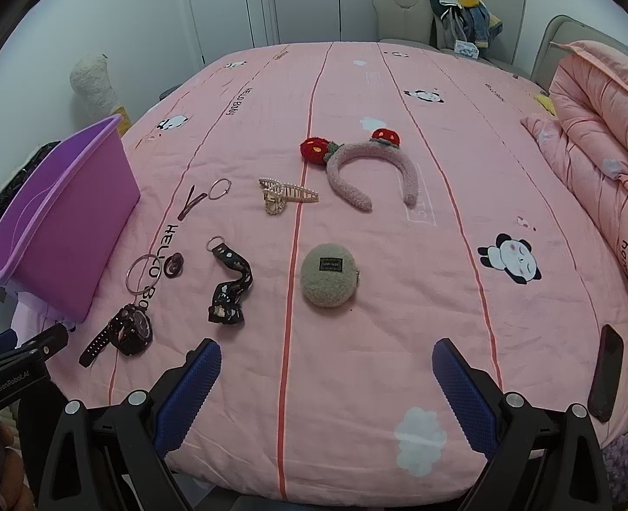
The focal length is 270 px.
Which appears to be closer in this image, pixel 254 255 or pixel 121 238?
pixel 254 255

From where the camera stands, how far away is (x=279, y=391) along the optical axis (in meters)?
0.250

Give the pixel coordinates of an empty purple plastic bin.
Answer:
(58,222)

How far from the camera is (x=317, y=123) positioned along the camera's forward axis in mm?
552

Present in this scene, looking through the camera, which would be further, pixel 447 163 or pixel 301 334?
pixel 447 163

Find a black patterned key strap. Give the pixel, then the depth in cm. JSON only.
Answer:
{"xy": [231, 289], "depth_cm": 30.6}

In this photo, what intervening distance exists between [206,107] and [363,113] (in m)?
0.477

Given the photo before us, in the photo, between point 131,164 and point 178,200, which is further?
point 131,164

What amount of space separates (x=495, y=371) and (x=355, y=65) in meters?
1.056

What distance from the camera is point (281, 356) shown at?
0.273 meters

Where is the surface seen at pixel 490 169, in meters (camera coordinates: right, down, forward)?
(0.364, -0.188, 0.444)

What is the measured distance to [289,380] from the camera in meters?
0.256

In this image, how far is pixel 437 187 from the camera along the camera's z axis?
0.410 meters

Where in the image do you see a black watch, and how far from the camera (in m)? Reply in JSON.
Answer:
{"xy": [127, 328], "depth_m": 0.263}

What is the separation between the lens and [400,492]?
0.571 ft

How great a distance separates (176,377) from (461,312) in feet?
1.012

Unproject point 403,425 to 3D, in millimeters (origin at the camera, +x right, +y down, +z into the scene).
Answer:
(90, 171, 217)

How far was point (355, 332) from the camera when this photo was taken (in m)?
0.282

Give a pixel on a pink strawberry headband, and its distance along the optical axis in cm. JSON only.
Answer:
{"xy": [369, 150], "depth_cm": 44.9}

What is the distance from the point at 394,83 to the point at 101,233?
2.917ft

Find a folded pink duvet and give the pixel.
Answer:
(615,153)

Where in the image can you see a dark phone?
[606,377]

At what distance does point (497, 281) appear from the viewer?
30.1 centimetres
